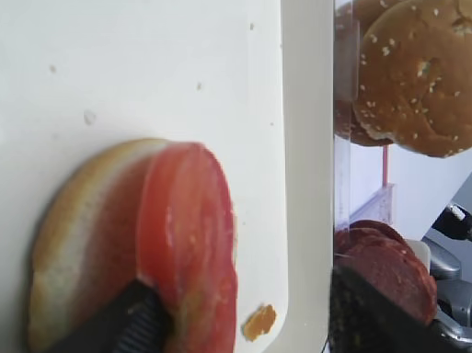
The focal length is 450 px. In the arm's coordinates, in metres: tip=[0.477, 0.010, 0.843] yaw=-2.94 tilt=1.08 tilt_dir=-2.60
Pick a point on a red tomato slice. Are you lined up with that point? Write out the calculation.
Red tomato slice: at (185, 226)
Where the gripper would land if lowered vertically: (108, 277)
Error right in the image ≈ -0.017 m, ignoring height (the point only appears right of the landing spot because of the viewpoint)
Error up in the image ≈ 0.022 m
Image right, in the arm's axes = (cos(yaw), sin(yaw)) = (cos(-2.94), sin(-2.94)) = (-0.980, -0.200)
Image up, in the arm's axes = (-sin(yaw), cos(yaw)) = (0.200, -0.980)
Move = error right × image right + error up × image up = -0.017 × (-0.980, -0.200) + 0.022 × (0.200, -0.980) = (0.021, -0.018) m
Target = tip + move = (0.477, 0.010) + (0.021, -0.018) = (0.498, -0.008) m
Length of the move = √(0.021² + (-0.018)²) = 0.028 m
Lined up (within 0.02 m)? 0.028 ≥ 0.02, so no
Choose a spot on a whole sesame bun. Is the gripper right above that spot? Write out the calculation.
Whole sesame bun: at (439, 71)
Where the gripper would land if lowered vertically: (108, 277)
Error right in the image ≈ 0.135 m
Error up in the image ≈ 0.081 m
Image right, in the arm's axes = (cos(yaw), sin(yaw)) = (cos(-2.94), sin(-2.94)) = (-0.980, -0.200)
Image up, in the arm's axes = (-sin(yaw), cos(yaw)) = (0.200, -0.980)
Move = error right × image right + error up × image up = 0.135 × (-0.980, -0.200) + 0.081 × (0.200, -0.980) = (-0.116, -0.106) m
Target = tip + move = (0.477, 0.010) + (-0.116, -0.106) = (0.361, -0.096) m
Length of the move = √((-0.116)² + (-0.106)²) = 0.157 m
Lined up (within 0.02 m)? 0.157 ≥ 0.02, so no
